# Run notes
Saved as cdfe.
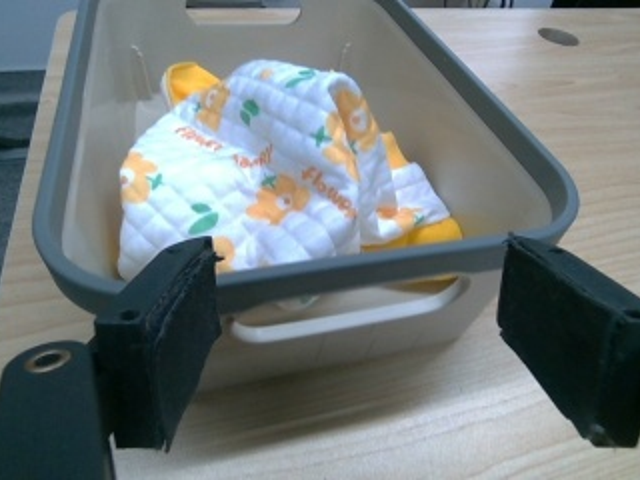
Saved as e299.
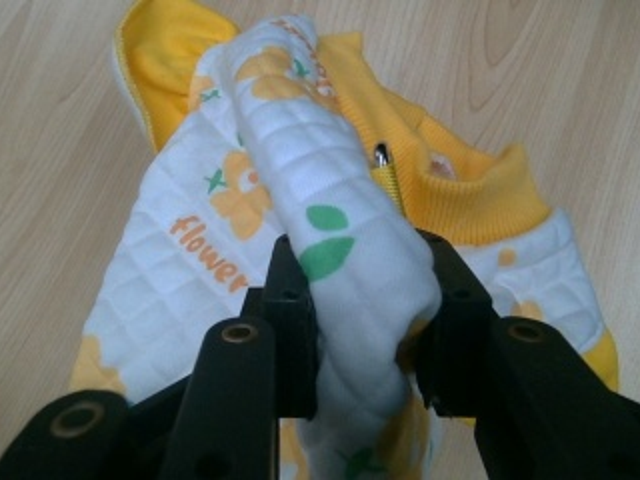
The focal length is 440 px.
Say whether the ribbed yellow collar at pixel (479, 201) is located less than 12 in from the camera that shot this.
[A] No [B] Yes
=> [B] Yes
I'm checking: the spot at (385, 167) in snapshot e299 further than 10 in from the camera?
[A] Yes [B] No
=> [B] No
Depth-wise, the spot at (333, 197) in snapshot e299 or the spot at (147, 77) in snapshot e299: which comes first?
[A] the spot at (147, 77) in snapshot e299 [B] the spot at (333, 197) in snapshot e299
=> [B] the spot at (333, 197) in snapshot e299
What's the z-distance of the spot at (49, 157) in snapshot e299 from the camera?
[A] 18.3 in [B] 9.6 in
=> [B] 9.6 in
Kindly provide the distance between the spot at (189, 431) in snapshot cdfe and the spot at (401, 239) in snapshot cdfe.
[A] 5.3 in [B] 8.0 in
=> [A] 5.3 in
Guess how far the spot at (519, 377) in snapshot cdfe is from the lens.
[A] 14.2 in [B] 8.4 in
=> [B] 8.4 in
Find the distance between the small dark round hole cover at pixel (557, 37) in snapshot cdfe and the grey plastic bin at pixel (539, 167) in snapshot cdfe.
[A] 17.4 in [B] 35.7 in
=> [A] 17.4 in
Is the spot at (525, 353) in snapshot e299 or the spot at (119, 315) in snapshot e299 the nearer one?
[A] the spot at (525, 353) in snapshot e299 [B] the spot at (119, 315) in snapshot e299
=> [A] the spot at (525, 353) in snapshot e299
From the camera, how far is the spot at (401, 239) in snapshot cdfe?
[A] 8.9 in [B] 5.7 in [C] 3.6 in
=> [A] 8.9 in
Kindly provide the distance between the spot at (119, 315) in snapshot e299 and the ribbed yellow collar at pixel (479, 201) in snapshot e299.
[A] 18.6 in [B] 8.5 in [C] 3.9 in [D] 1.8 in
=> [C] 3.9 in
